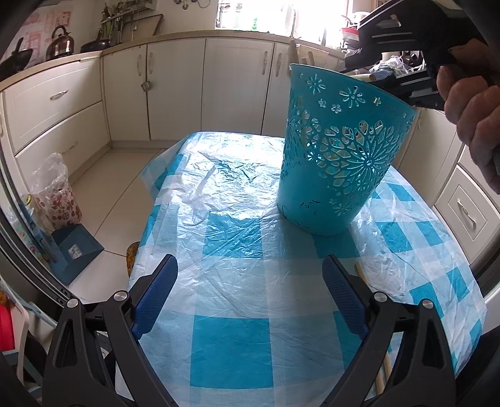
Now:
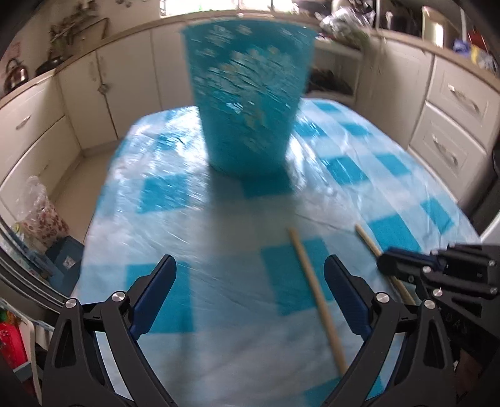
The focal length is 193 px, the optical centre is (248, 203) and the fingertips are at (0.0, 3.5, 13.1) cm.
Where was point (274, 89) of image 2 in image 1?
[377, 162]
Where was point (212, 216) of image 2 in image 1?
[288, 272]
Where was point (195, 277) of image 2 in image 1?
[274, 336]
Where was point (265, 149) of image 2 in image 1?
[345, 213]
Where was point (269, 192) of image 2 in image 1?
[338, 253]
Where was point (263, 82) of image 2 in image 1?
[371, 153]
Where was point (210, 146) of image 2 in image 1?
[289, 196]
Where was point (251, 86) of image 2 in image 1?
[361, 155]
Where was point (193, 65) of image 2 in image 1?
[312, 115]
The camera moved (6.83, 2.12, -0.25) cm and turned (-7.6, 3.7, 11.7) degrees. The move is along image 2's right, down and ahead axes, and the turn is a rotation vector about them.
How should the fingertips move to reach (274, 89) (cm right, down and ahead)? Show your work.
Same point in image 1: (377, 162)
Lens distortion: too large to triangulate
Depth by eye: about 13.9 cm
Right of the camera: about 2.2 cm
Down from the camera: about -9.5 cm
Offset = (right, down, depth) - fingertips = (2.2, -9.5, 13.9) - (0.0, 3.5, 13.1) = (2.2, -13.0, 0.8) cm
Would the fingertips close on that exact spot? no
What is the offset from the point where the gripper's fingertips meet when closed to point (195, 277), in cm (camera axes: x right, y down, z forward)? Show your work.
Same point in image 1: (274, 336)
Lens distortion: too large to triangulate
Depth by eye: about 13.0 cm
Right of the camera: about -3.9 cm
Down from the camera: about 5.4 cm
Offset = (right, down, depth) - fingertips = (-3.9, 5.4, 13.0) - (0.0, 3.5, 13.1) = (-3.9, 1.9, -0.1) cm
Would the fingertips close on that exact spot? no
